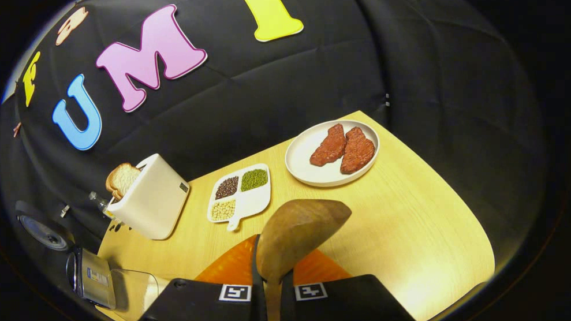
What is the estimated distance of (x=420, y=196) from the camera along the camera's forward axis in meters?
0.218

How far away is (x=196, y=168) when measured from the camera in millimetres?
628

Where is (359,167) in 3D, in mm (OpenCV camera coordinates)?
(128, 15, 303)

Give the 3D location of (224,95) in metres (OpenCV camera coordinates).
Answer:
(-0.186, -0.227, 0.514)

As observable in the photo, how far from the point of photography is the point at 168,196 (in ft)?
1.333

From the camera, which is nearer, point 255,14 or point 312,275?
point 312,275

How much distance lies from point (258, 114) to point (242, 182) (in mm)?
277

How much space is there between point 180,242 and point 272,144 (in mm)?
463

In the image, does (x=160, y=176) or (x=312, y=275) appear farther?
(x=160, y=176)

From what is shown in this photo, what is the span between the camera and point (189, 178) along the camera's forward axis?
25.39 inches

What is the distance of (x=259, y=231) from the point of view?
0.992 feet

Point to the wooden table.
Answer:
(407, 230)

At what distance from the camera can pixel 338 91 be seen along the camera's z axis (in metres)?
0.598

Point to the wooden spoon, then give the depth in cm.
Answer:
[298,227], 7.6 cm

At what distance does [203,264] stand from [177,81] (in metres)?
0.559

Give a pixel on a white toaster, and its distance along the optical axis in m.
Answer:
(150,204), 0.340 m

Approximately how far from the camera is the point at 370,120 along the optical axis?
419 millimetres

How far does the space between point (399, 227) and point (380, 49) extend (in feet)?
2.237

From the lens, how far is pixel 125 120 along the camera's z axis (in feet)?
1.476

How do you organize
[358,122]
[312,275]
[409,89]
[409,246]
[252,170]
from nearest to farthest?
[312,275]
[409,246]
[358,122]
[252,170]
[409,89]
